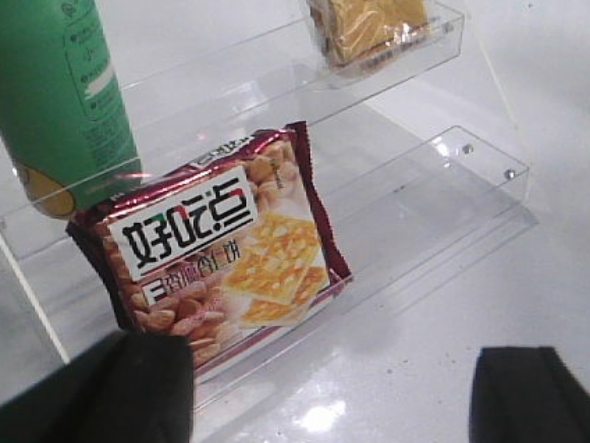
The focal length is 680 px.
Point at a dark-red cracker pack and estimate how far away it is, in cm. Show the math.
Location: (217, 252)
Opposite edges: (112, 302), (324, 207)
Apparent span = √((324 - 112)² + (302 - 207)²) = 232 px
Real span ≈ 13.8 cm
Distance = focal length · real span / apparent span = 680 · 13.8 / 232 = 40.4 cm
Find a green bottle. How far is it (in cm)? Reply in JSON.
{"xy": [36, 57], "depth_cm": 32.0}
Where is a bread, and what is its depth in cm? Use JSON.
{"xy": [372, 2], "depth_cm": 46.2}
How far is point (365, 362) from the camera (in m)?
0.428
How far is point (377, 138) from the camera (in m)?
0.608
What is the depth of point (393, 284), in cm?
47.8
